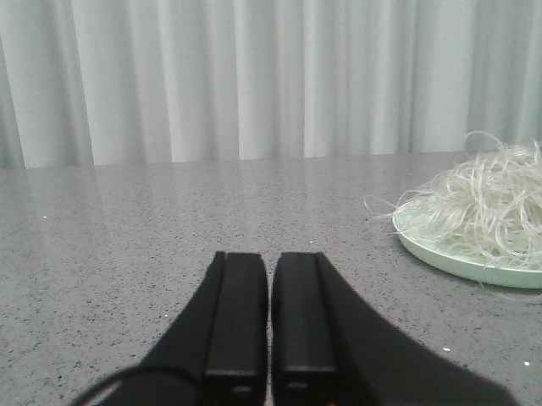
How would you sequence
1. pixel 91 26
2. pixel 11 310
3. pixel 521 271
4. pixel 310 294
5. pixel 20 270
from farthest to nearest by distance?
pixel 91 26, pixel 20 270, pixel 11 310, pixel 521 271, pixel 310 294

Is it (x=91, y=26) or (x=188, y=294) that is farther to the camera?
(x=91, y=26)

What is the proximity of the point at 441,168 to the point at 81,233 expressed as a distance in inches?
21.01

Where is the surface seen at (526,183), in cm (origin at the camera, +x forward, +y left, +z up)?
(34.5, -21.0, 0.0)

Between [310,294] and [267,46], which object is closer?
[310,294]

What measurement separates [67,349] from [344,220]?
0.30m

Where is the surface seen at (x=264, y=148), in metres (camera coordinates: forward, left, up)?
(0.817, 0.014, 0.071)

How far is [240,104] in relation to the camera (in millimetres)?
783

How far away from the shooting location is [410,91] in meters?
0.80

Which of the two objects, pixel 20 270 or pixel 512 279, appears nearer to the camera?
pixel 512 279

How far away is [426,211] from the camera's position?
0.43 metres

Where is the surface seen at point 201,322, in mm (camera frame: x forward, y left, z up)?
(82, 14, -27)

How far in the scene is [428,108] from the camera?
0.79 m

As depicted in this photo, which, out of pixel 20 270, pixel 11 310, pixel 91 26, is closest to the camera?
pixel 11 310

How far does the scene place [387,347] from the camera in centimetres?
7.3

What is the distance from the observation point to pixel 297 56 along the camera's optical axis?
0.76 meters

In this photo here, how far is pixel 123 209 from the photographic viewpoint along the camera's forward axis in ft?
1.83

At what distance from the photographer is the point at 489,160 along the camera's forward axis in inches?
14.44

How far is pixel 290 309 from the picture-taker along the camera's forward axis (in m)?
0.09

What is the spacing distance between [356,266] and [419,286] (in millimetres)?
57

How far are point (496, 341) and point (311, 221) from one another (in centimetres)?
24.2

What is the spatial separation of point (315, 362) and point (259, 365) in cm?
1.1

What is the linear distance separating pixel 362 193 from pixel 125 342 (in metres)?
0.38
